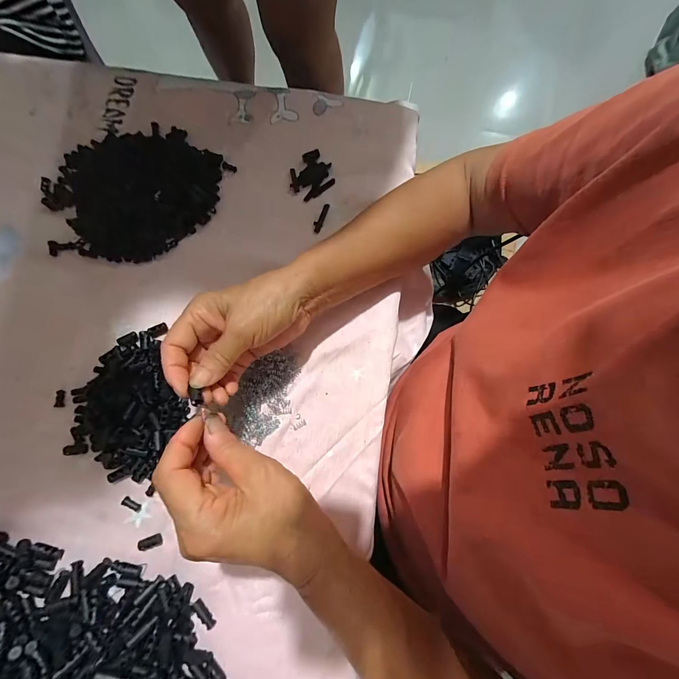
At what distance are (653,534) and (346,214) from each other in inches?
14.05

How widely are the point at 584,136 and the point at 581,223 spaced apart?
0.062 m

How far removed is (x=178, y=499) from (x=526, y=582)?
8.03 inches

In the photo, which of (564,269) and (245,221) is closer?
(564,269)

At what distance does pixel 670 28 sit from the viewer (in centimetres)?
101.4

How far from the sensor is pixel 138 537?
0.301 meters

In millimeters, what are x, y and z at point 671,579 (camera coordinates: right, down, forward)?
(137, 99, 134)

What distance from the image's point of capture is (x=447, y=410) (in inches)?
10.99

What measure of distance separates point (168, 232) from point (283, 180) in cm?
14.5

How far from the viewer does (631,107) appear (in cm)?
20.3

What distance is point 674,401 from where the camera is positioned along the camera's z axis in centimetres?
14.6

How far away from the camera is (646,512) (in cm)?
14.6

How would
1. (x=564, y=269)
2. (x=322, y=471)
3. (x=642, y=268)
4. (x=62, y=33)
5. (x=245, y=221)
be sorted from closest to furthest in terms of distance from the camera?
(x=642, y=268), (x=564, y=269), (x=322, y=471), (x=245, y=221), (x=62, y=33)

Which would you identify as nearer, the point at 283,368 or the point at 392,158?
the point at 283,368

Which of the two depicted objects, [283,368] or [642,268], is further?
[283,368]

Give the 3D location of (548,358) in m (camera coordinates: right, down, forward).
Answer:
(0.136, 0.012, 0.211)

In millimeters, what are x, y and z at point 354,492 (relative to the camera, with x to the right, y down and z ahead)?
(14, 147, 314)

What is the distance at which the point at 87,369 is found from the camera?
0.329m

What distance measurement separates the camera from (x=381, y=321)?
1.153 ft

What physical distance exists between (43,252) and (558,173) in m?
0.499

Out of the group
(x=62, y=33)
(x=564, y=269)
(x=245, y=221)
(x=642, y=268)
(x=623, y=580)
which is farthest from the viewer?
(x=62, y=33)

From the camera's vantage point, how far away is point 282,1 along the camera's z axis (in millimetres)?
483

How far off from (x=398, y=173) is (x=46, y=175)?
16.22 inches
